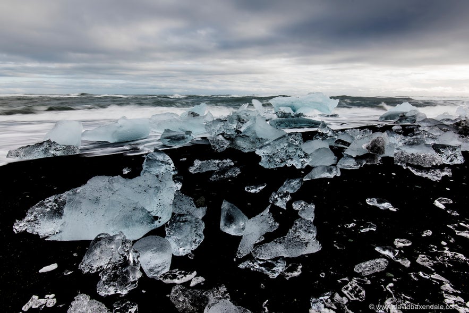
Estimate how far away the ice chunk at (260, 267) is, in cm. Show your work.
Edge pixels: (238, 267), (286, 265)
True span ≈ 19.7 cm
Span in pixels = √((286 - 238)² + (267 - 265)²) = 48 px
Focal length ≈ 260 px
Distance from the camera = focal length × true span / span in pixels = 260 × 19.7 / 48 = 106.7 cm
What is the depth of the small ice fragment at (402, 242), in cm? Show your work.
Edge pixels: (393, 242), (411, 243)
True span ≈ 8.5 cm
Span in pixels = √((411 - 393)² + (243 - 242)²) = 18 px
Distance from the camera = focal length × true span / span in pixels = 260 × 8.5 / 18 = 122.8 cm
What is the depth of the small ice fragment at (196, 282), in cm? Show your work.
Edge pixels: (189, 285), (205, 279)
True span ≈ 6.5 cm
Span in pixels = √((205 - 189)² + (285 - 279)²) = 17 px
Distance from the camera = focal length × true span / span in pixels = 260 × 6.5 / 17 = 99.4 cm
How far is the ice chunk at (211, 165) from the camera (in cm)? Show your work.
Edge pixels: (189, 167), (233, 162)
True span ≈ 38.2 cm
Span in pixels = √((233 - 189)² + (167 - 162)²) = 44 px
Distance from the camera = focal length × true span / span in pixels = 260 × 38.2 / 44 = 225.7 cm
